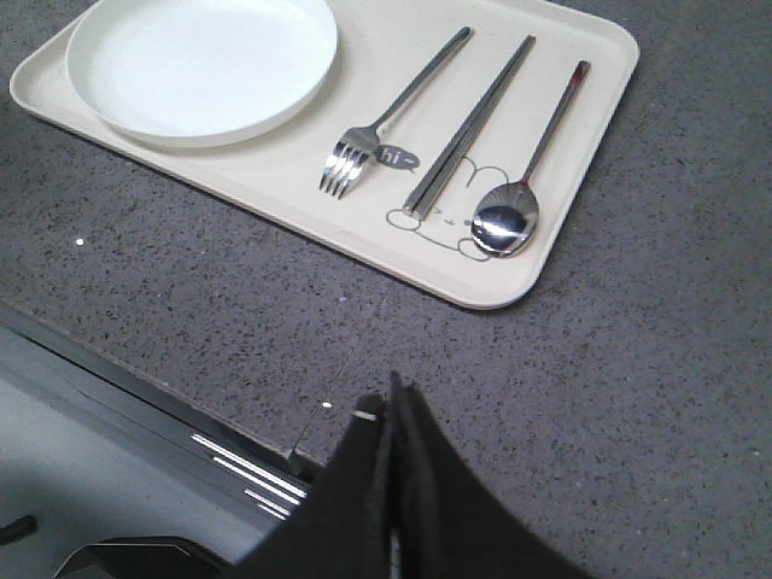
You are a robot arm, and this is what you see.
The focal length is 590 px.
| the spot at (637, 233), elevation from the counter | 0.0 cm |
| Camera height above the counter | 28.9 cm |
